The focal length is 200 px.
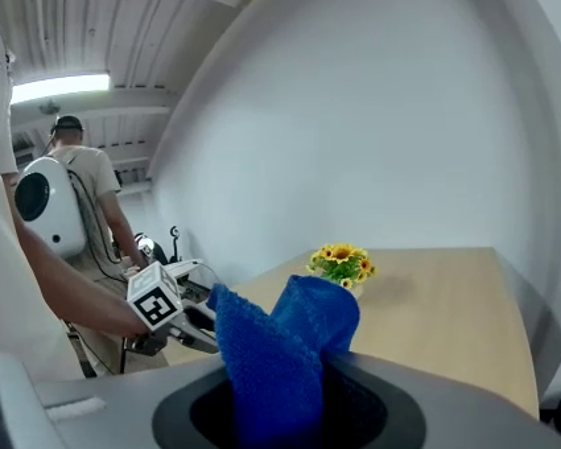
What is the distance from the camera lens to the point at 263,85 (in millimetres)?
1241

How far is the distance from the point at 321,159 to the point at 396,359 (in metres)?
1.004

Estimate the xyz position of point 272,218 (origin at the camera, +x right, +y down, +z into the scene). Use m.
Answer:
(-0.059, -0.045, 1.471)

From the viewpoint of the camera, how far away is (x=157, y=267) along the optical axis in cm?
30.9

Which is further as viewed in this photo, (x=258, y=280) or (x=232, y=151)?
(x=232, y=151)

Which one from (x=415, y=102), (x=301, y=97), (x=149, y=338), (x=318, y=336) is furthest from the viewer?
(x=301, y=97)

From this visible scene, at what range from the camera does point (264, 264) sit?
66.30 inches

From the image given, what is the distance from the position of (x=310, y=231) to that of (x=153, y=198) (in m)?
3.765

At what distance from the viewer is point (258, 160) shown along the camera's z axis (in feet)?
4.722

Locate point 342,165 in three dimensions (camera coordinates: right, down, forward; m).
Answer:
(0.315, -0.309, 0.992)

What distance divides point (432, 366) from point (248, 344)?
35.0 cm

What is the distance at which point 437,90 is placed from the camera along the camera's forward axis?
0.597 meters

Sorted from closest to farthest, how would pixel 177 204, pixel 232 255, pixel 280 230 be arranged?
pixel 280 230 < pixel 232 255 < pixel 177 204

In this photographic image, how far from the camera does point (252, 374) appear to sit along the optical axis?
0.066 metres

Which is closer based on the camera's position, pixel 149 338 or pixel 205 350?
pixel 149 338

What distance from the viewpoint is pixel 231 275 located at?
2.191m

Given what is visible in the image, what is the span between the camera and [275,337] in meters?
0.072

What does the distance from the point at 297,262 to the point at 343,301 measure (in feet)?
3.138

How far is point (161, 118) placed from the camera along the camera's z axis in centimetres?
260.6

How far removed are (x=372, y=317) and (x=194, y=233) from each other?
2586 mm

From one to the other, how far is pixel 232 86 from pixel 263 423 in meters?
1.867

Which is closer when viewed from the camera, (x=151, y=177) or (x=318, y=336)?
(x=318, y=336)

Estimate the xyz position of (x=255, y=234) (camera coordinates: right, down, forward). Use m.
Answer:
(-0.211, 0.081, 1.672)
